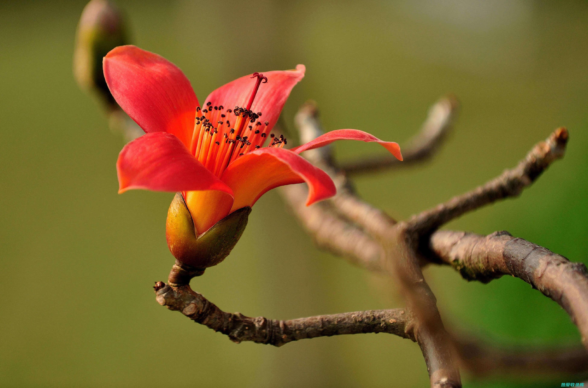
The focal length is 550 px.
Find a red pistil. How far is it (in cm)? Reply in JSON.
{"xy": [256, 87], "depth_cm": 24.9}
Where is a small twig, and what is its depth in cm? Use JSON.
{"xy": [280, 327], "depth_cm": 22.3}
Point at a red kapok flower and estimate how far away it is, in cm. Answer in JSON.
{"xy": [212, 139], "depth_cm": 23.8}
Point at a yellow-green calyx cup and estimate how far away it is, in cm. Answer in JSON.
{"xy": [206, 241], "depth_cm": 22.2}
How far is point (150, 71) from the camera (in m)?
0.243
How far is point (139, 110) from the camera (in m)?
0.227
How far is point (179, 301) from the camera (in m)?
0.221
